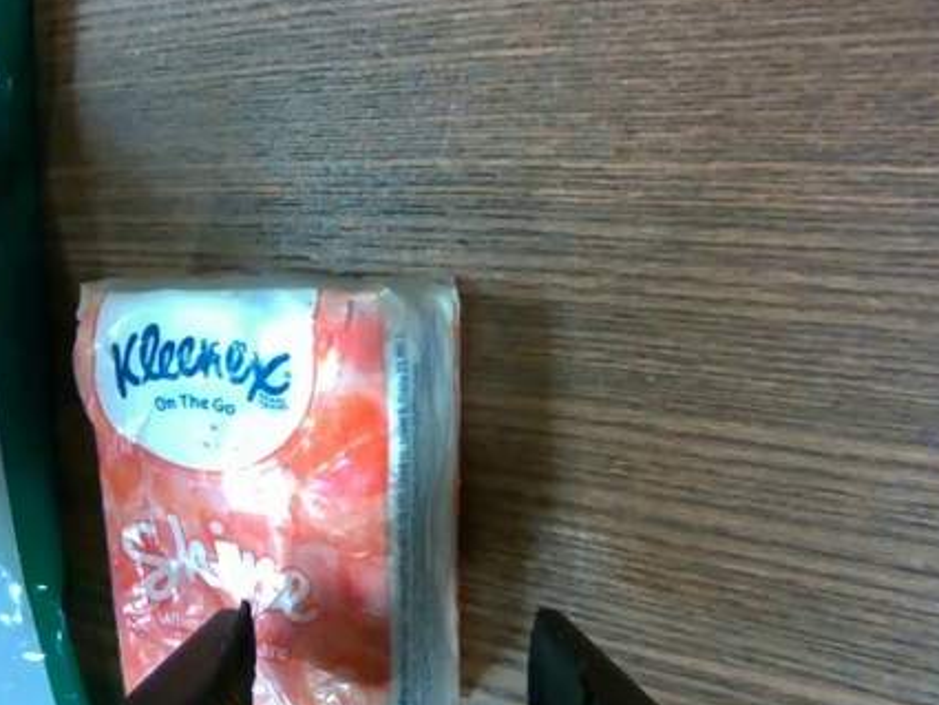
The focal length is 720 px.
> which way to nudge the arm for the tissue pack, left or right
left
